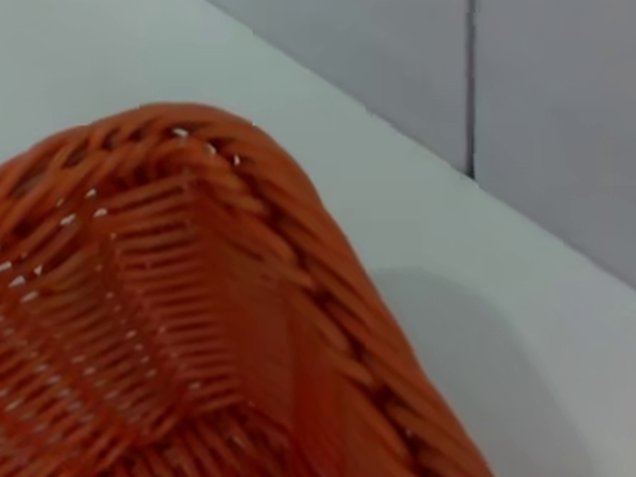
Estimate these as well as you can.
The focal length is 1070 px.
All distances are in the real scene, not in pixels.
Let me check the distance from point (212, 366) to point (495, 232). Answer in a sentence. They're about 4in apart.
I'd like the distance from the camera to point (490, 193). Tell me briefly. Maybe 14in.
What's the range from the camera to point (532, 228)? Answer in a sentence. Point (532, 228) sits about 13in away.
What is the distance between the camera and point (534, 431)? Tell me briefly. Maybe 12in.
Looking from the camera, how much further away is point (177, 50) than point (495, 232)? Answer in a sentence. It's 2in farther away.
